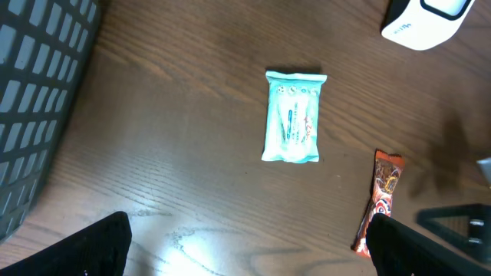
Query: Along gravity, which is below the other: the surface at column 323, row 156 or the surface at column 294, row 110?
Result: the surface at column 323, row 156
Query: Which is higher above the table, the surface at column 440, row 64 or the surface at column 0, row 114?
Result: the surface at column 0, row 114
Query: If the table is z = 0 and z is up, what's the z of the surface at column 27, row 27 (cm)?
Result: 14.9 centimetres
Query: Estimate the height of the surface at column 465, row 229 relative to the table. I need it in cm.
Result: 12.3 centimetres
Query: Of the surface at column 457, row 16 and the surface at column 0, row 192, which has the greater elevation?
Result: the surface at column 0, row 192
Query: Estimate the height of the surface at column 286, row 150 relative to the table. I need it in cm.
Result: 2.4 centimetres
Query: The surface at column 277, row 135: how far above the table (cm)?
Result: 2.3 centimetres
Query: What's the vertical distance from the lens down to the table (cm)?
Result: 36.7 centimetres
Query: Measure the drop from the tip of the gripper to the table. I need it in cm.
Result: 27.6 centimetres
